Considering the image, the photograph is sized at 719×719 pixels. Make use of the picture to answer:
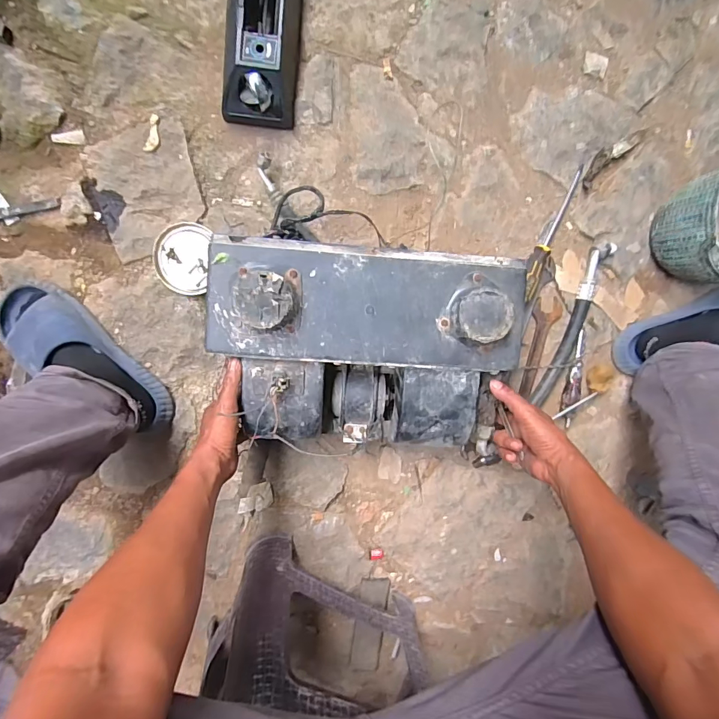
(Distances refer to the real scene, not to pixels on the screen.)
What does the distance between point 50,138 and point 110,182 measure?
103mm

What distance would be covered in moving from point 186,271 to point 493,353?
0.459 metres

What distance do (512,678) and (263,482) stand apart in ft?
1.436

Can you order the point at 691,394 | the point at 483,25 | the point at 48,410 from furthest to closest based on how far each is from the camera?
the point at 483,25 → the point at 691,394 → the point at 48,410

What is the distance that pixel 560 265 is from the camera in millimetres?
704

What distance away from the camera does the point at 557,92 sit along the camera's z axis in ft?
2.179

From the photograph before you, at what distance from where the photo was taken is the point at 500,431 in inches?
23.00

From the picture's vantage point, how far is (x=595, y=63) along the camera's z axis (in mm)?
661

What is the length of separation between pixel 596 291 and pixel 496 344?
0.300 metres

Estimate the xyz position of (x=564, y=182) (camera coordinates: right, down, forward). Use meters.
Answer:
(0.338, -0.291, 0.680)

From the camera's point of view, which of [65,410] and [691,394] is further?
[691,394]

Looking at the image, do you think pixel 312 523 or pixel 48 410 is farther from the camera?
pixel 312 523

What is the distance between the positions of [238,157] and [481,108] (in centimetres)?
39.2

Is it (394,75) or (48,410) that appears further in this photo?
(394,75)

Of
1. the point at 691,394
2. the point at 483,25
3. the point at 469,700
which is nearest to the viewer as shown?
the point at 469,700

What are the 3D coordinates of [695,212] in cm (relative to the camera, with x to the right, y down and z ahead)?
(48.9, -21.4, 60.1)

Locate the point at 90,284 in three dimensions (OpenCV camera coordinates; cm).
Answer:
(-40.9, -11.3, 62.7)

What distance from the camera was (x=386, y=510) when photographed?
0.721m

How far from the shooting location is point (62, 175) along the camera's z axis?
608 mm

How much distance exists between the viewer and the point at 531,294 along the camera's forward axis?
2.217ft

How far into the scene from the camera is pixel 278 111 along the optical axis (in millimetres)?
600

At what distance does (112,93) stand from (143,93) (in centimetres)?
4.6

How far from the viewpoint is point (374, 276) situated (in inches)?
19.94
